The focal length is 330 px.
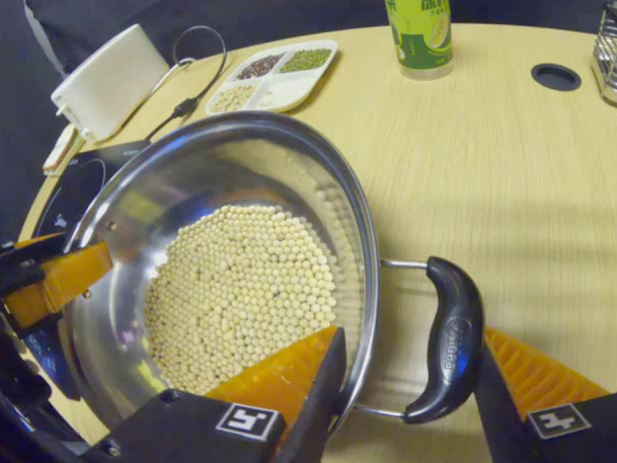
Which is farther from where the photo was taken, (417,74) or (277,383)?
(417,74)

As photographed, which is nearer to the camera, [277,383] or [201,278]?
[277,383]

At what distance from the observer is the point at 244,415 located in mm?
75

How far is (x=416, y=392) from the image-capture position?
0.529 ft

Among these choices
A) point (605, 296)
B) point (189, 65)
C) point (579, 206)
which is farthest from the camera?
point (189, 65)

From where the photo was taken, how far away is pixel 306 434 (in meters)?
0.076

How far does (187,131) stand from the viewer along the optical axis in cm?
23.6

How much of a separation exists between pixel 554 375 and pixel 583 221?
0.149m

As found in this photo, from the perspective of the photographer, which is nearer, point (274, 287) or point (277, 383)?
point (277, 383)

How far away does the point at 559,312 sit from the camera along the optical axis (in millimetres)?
144

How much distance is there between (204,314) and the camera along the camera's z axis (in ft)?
0.773

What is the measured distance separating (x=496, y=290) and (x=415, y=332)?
0.191ft

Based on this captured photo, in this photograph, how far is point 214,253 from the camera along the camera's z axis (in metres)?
0.258

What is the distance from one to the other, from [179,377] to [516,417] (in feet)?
0.753

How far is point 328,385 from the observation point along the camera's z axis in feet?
0.348

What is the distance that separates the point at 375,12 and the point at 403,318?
572 millimetres

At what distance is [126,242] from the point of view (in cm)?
26.8

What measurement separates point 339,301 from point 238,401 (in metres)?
0.116

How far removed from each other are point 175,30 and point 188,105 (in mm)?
399

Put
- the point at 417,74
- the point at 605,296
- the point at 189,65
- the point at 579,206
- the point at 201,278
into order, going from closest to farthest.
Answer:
the point at 605,296 < the point at 579,206 < the point at 201,278 < the point at 417,74 < the point at 189,65

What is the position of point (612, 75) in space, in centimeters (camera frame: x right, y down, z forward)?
(26.4, -16.4, 16.1)

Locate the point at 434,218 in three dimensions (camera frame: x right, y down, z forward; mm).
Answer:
(87, -10, 212)

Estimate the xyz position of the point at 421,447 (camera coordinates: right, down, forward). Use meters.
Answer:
(0.052, 0.146, 0.142)
